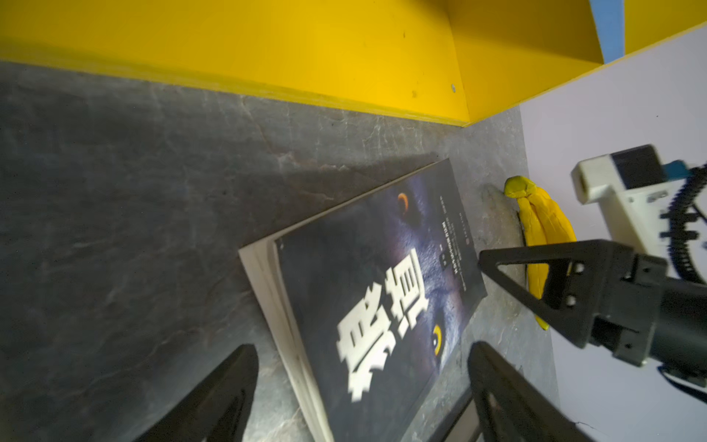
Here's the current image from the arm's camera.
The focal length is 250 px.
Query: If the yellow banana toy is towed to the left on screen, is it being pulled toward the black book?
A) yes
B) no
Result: A
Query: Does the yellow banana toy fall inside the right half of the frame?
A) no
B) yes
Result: B
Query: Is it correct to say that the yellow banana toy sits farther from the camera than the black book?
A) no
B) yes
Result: B
